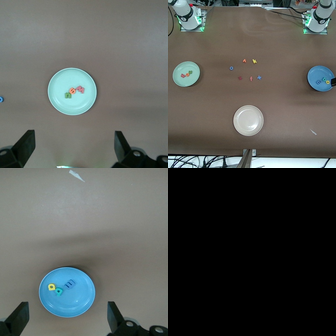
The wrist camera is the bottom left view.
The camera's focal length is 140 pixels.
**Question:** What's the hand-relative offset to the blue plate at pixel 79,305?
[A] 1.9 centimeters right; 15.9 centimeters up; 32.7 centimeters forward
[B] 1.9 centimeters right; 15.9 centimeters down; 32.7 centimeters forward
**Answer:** B

